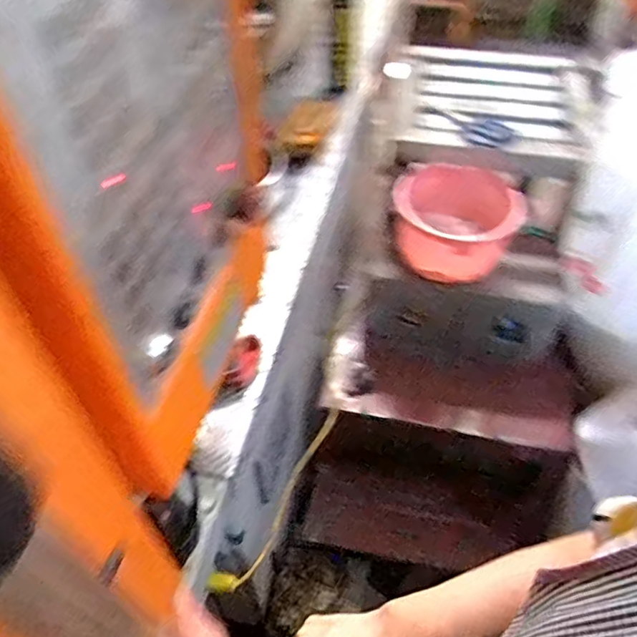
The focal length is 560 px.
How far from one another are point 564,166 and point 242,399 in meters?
0.726

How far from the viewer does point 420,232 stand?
99.6 cm

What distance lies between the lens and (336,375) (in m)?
1.113

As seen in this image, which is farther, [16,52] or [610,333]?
[610,333]

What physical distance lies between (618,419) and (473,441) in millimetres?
251

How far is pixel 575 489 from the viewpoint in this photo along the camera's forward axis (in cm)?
101.3

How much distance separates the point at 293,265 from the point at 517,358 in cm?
55.7

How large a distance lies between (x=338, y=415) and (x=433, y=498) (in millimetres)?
285

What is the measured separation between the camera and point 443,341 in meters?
1.168

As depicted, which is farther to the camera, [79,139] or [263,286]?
[263,286]

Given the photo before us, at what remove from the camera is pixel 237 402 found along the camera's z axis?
2.331 ft

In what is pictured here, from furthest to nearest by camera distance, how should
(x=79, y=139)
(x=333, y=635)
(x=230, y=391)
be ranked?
(x=230, y=391) → (x=333, y=635) → (x=79, y=139)

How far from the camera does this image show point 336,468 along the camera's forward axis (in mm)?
1193

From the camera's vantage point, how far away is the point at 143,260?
367 millimetres

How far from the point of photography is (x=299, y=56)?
46.48 inches

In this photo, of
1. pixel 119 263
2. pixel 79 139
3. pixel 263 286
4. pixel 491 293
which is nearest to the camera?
pixel 79 139

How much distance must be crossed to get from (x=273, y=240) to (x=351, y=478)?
569 millimetres

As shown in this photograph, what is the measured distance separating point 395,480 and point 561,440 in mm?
340

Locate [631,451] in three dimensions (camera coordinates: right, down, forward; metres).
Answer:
(0.466, 0.198, 0.837)

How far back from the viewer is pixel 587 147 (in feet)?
3.432

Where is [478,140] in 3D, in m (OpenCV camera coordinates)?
(0.301, -0.334, 1.057)

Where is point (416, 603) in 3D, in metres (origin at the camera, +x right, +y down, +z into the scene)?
(0.085, 0.245, 0.484)

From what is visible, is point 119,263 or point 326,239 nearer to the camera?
point 119,263
